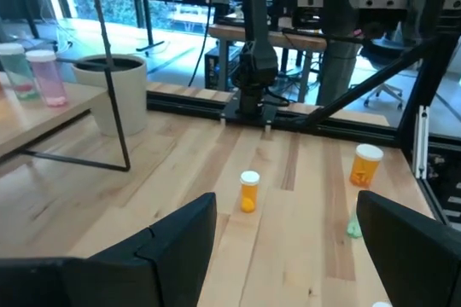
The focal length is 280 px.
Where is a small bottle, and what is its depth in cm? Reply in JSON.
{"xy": [41, 58], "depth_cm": 31.2}
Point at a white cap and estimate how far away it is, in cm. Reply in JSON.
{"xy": [367, 150], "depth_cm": 47.9}
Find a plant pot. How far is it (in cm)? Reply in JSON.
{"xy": [128, 73], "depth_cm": 50.9}
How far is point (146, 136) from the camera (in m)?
0.579
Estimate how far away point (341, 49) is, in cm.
205.3
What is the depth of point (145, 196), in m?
0.430
